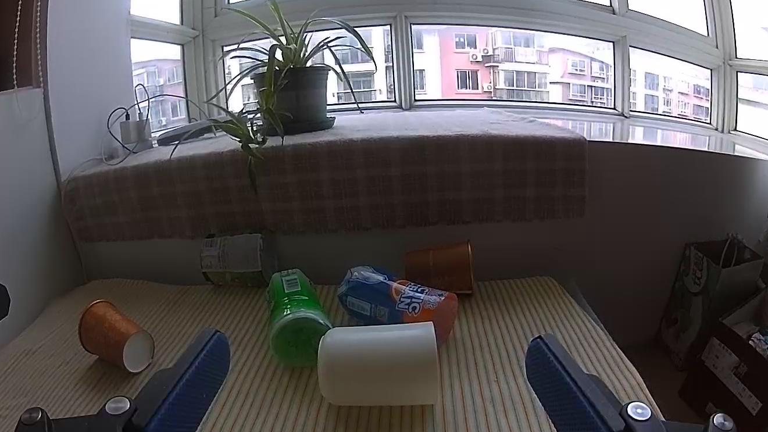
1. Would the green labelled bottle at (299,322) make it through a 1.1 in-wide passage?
no
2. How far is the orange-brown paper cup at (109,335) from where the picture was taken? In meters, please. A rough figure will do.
0.30 m
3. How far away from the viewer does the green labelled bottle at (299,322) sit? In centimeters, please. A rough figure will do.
33 cm
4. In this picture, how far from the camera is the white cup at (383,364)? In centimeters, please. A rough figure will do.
27 cm
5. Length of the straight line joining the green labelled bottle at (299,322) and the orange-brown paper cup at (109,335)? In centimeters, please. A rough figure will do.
22 cm
